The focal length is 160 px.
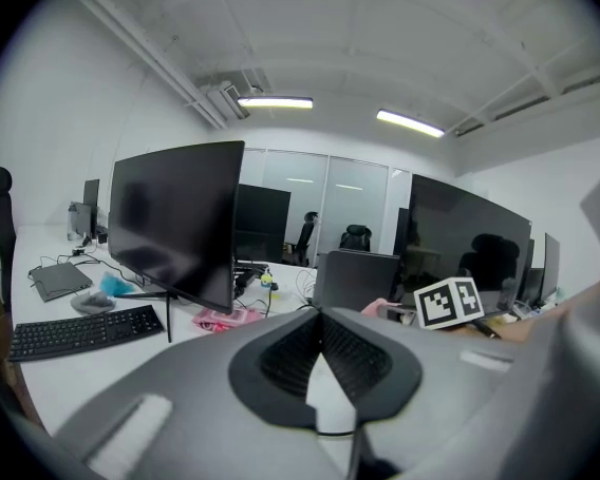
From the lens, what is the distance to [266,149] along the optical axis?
2719mm

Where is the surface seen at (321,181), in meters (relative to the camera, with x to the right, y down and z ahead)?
(0.378, -1.038, 2.696)

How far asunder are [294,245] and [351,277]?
213.6 centimetres

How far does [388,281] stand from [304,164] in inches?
106.53

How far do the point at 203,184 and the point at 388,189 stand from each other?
305.8 centimetres

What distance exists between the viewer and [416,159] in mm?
2463

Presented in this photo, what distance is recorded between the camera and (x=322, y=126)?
8.441 ft

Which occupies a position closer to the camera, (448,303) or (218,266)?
(448,303)

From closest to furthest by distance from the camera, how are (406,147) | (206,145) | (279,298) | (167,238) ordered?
(206,145), (167,238), (279,298), (406,147)

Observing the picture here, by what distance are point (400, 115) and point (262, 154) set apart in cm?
244.2

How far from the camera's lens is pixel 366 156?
2568mm

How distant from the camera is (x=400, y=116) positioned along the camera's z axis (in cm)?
166.5

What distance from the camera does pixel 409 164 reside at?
2.493 metres

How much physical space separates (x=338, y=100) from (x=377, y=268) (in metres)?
3.527

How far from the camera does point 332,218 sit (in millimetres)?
2751

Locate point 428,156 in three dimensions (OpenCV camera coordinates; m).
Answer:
(2.622, -1.713, 2.418)

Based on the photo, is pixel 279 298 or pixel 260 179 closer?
pixel 279 298

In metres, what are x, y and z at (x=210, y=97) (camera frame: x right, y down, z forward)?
(-1.629, -2.455, 2.004)

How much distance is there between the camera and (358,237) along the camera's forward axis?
7.360 feet

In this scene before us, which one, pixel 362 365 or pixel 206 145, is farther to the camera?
pixel 206 145

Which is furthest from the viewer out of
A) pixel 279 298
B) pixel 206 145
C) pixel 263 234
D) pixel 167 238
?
pixel 263 234

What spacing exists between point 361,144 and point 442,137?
6.597 feet

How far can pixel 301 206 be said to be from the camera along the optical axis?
2.774 meters
